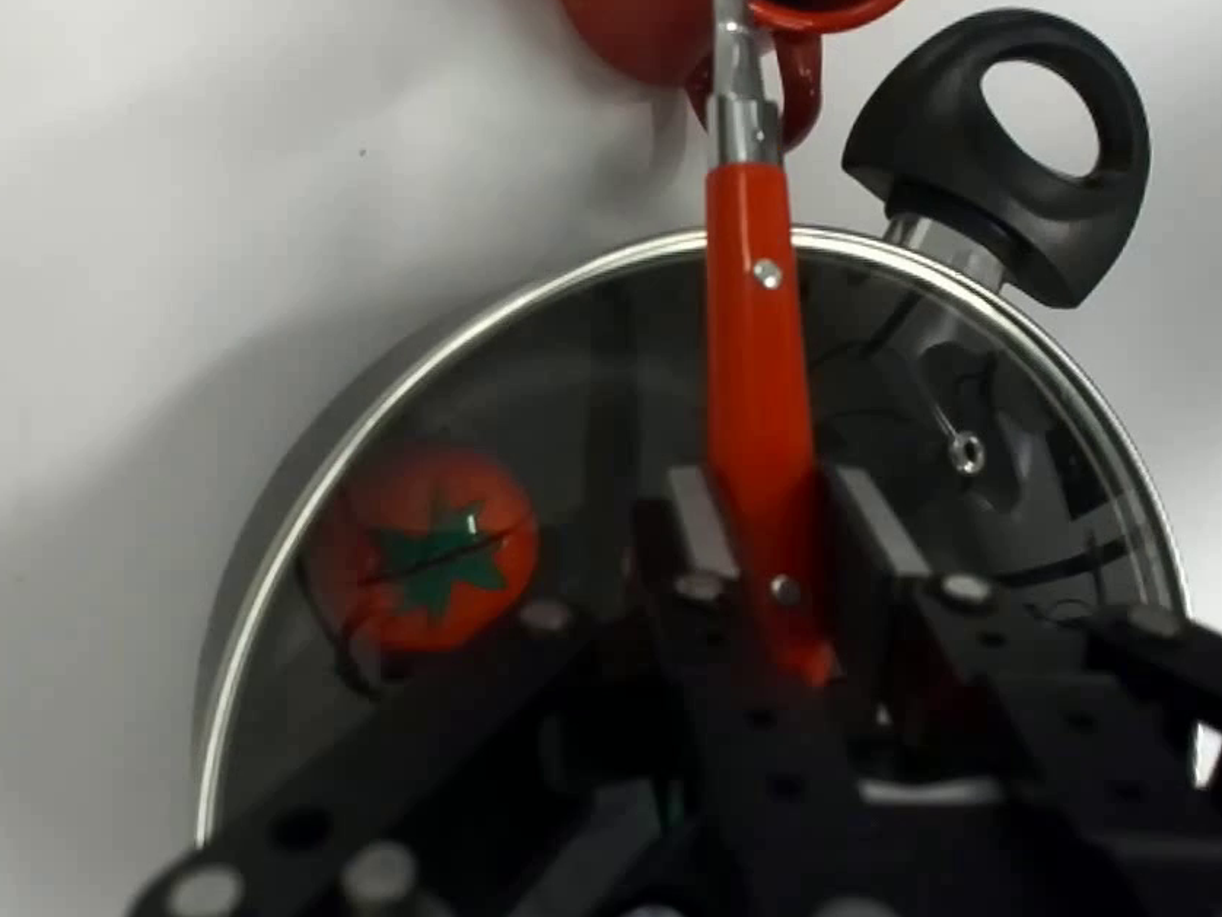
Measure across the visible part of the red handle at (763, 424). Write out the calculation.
Actual size ≈ 1.6 cm
Edge pixels: (707, 430), (810, 420)
Size in the image = sqrt((810 - 707)^2 + (430 - 420)^2) = 103 px
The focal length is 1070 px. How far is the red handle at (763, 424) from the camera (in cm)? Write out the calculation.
Depth = focal length * actual size / size in the image = 1070 * 1.6 / 103 = 16.6 cm
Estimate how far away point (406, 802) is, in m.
0.09
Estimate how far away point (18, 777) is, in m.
0.28
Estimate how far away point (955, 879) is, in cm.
8.6
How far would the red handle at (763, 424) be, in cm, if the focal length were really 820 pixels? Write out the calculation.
Depth = focal length * actual size / size in the image = 820 * 1.6 / 103 = 12.7 cm
